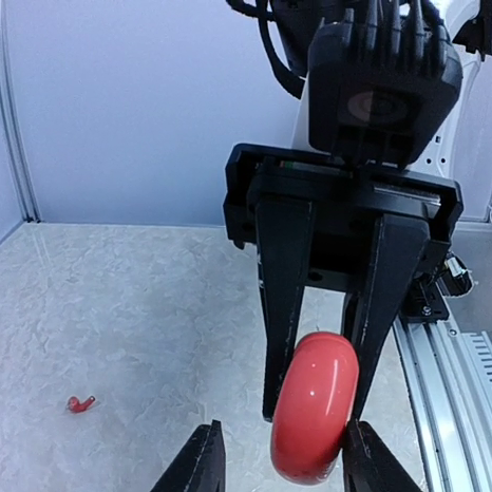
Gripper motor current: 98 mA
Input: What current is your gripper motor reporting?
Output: 98 mA
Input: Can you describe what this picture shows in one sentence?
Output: A black robotic gripper holds a glossy, rounded red object above a pale, mottled surface, with a small red item lying off to the left.
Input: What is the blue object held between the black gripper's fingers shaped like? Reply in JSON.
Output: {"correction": "The held object is red, not blue", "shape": "rounded and elongated"}
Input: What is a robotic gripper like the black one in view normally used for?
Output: Grasping and holding objects
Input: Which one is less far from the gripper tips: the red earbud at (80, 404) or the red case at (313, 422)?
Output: the red case
